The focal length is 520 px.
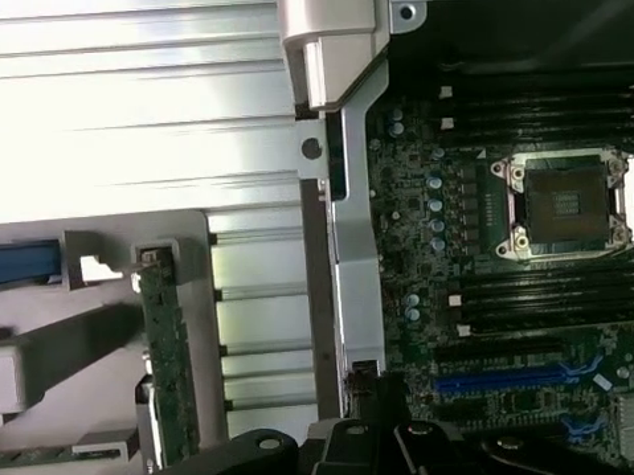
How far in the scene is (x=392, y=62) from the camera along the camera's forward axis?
1.009ft

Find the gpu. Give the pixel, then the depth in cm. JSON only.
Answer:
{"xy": [170, 351], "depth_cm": 31.5}

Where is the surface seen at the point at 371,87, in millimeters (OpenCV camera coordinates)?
(23, -62, 216)

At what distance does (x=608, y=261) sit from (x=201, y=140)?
29.5cm

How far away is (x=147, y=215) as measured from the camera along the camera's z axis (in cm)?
36.8

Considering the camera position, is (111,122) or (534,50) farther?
(111,122)

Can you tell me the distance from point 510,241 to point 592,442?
6.10 inches

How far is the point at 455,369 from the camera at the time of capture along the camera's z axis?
352 mm

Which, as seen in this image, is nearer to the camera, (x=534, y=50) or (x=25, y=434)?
(x=534, y=50)

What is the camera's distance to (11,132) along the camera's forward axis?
0.373 metres

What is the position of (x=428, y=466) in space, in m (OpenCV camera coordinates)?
(0.020, 0.041, 0.092)

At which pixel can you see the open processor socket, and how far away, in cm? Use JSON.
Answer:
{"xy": [559, 203], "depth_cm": 34.7}

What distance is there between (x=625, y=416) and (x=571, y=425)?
37 mm

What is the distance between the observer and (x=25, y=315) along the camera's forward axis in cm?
36.9

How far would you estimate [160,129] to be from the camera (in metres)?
0.370

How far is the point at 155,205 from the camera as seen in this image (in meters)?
0.372

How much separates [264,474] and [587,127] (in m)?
0.338

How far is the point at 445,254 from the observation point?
1.150ft

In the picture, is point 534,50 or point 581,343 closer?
point 534,50
